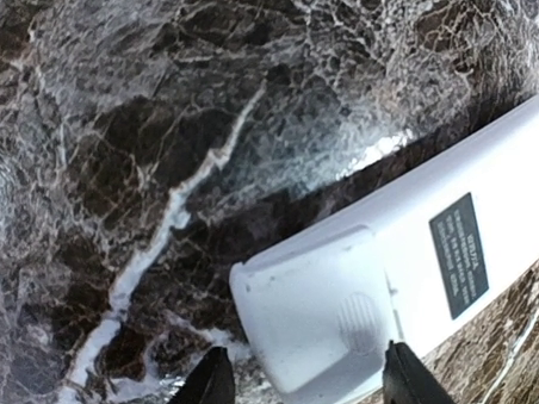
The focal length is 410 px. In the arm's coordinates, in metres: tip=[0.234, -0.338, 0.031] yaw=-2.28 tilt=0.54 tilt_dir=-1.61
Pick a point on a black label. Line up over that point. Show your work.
Black label: pixel (454, 228)
Where the gripper would land: (309, 363)
Gap right in the picture: about 0.044 m
Gap up in the picture: about 0.030 m
Picture right, in the arm's axes = (cos(yaw), sin(yaw)) = (cos(-2.28), sin(-2.28)) = (-0.651, -0.759)
Picture up, in the arm's axes = (-sin(yaw), cos(yaw)) = (0.759, -0.651)
Move = gap right * picture right + gap up * picture up = 0.044 * (-0.651, -0.759) + 0.030 * (0.759, -0.651) = (-0.006, -0.053) m
New position = tip + move = (0.234, -0.338) + (-0.006, -0.053) = (0.228, -0.391) m
Distance to move = sqrt((-0.006)^2 + (-0.053)^2) = 0.053 m
Lined up before moving (within 0.02 m)? 0.053 >= 0.02, so no
